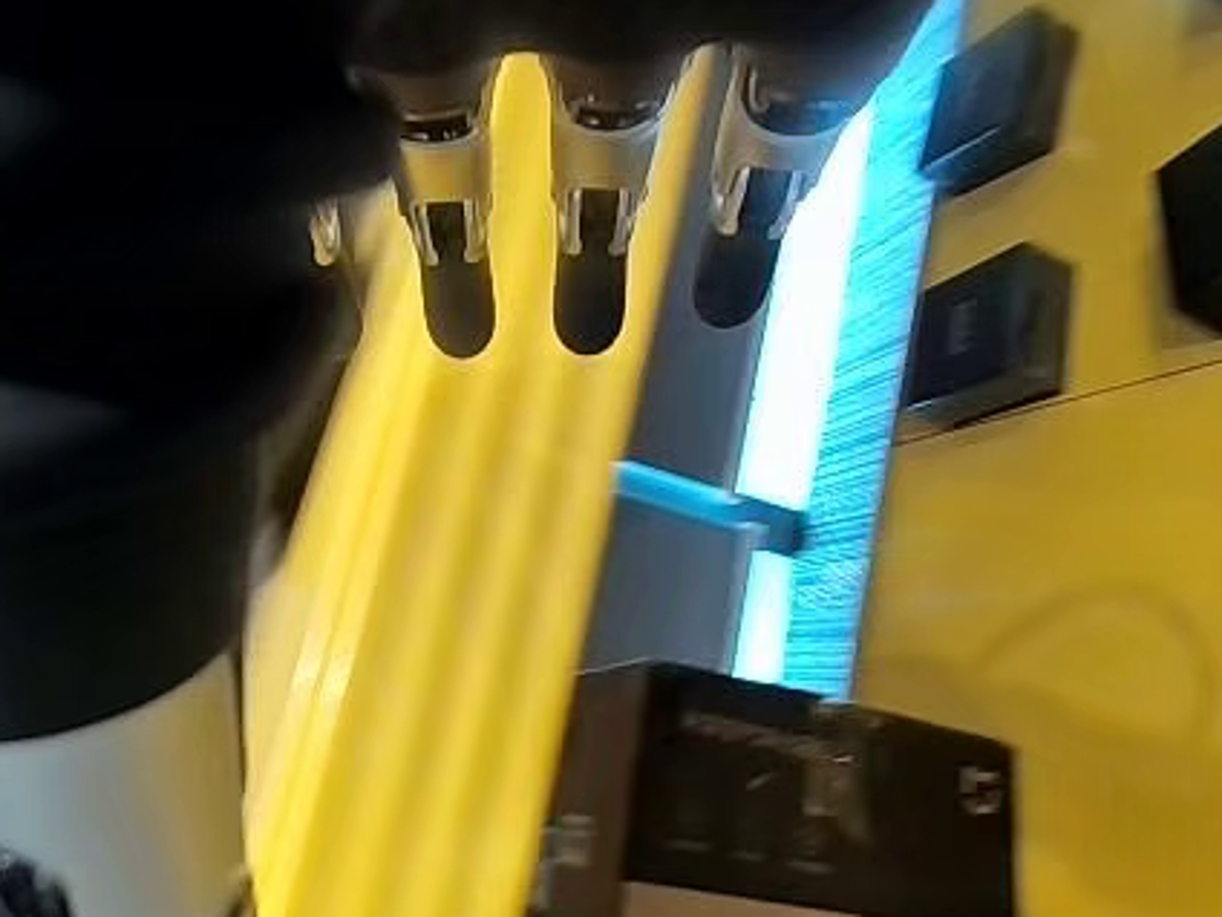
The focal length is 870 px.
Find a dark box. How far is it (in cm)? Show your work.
Position in the image: (995, 122)
Endpoints: (941, 87), (1058, 116)
Span in pixels = sqrt((1058 - 941)**2 + (116 - 87)**2) = 121 px
Real span ~ 9.9 cm
Depth = focal length * real span / span in pixels = 870 * 9.9 / 121 = 71.2 cm
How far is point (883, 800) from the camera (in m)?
0.484
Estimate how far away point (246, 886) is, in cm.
9.8
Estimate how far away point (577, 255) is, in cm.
14.4
